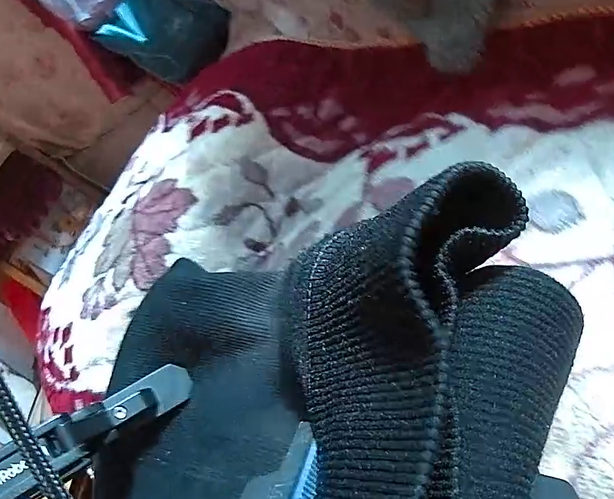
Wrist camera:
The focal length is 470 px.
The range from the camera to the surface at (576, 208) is 0.171 meters.
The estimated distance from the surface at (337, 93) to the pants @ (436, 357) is 0.422 meters.
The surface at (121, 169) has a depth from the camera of 1.439 meters.
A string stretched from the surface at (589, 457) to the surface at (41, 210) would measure 1.473 meters.
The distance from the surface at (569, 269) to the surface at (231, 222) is 0.338 meters.
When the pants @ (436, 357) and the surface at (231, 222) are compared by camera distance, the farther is the surface at (231, 222).
